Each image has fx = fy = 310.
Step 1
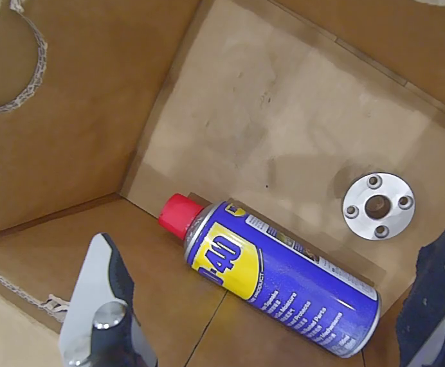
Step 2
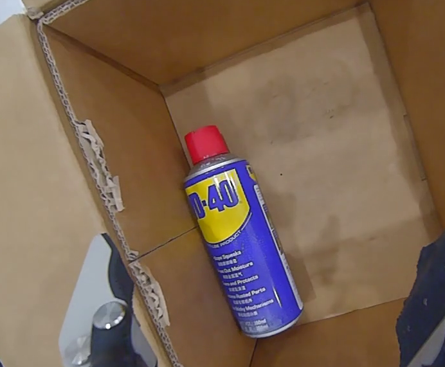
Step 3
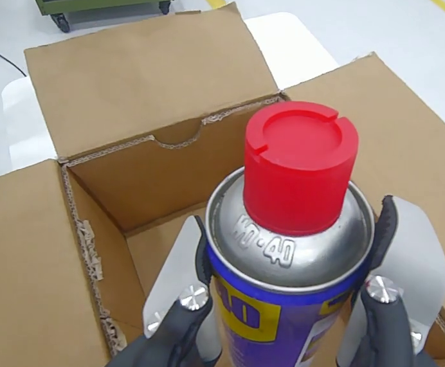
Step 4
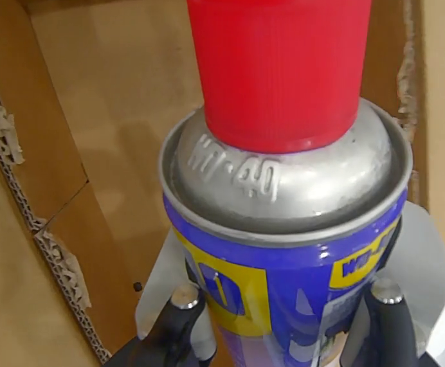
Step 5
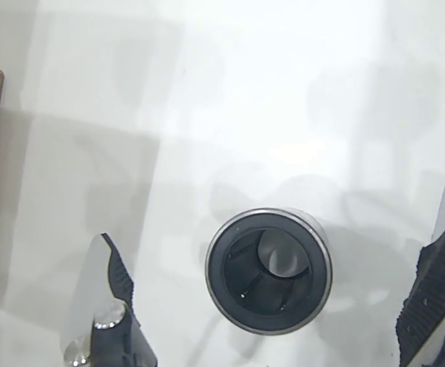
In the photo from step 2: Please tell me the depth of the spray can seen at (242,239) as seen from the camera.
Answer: 25.8 cm
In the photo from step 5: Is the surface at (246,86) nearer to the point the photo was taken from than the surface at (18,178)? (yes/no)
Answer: yes
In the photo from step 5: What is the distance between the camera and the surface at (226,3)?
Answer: 20.3 cm
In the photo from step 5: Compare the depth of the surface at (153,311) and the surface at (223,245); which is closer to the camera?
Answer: the surface at (223,245)
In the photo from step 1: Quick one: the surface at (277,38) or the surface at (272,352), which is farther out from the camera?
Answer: the surface at (277,38)
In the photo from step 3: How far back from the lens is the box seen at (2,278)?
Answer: 24.1 cm
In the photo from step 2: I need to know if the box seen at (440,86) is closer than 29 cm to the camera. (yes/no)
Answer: yes
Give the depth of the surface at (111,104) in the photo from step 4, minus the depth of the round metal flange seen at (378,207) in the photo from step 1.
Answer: 6.0 cm
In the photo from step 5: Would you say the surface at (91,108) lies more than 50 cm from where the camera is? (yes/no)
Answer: no
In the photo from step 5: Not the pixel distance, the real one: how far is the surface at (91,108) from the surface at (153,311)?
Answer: 14.5 cm
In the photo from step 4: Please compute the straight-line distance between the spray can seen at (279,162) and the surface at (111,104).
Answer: 25.7 cm
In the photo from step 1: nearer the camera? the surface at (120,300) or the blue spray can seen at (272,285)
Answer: the surface at (120,300)
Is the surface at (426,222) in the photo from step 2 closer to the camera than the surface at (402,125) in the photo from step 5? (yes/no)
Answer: no
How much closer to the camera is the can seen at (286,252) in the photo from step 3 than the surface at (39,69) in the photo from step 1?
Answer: 8.7 cm
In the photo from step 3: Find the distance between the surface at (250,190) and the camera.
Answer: 9.3 cm
